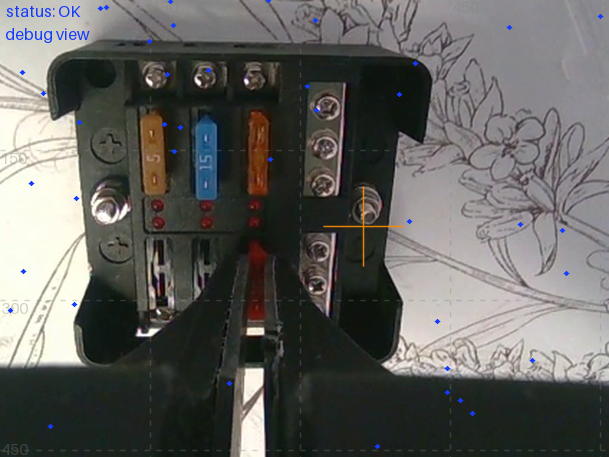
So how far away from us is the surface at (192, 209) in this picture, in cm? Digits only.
14.8
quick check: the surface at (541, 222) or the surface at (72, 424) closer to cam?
surface at (72, 424)
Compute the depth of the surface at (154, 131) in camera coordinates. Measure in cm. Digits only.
13.7
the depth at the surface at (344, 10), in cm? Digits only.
15.4
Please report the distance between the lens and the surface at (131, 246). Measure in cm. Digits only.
15.4
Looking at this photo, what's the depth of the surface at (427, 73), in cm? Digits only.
13.6
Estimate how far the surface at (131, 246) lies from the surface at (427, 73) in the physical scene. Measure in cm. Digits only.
9.0
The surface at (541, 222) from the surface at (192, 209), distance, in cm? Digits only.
11.5
